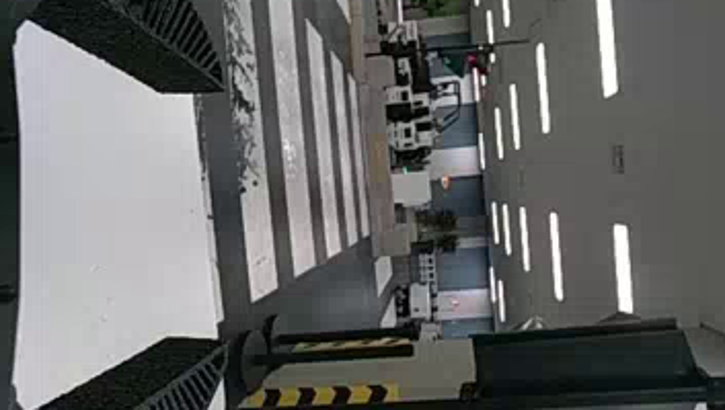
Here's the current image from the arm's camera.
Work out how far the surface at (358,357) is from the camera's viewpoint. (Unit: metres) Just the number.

2.27

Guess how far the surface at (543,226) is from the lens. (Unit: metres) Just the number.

6.93

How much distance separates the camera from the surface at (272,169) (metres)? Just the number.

3.02

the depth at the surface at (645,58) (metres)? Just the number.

3.19

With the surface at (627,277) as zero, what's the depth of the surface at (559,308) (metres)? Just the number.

2.40

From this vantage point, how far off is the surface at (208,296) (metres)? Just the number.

0.65

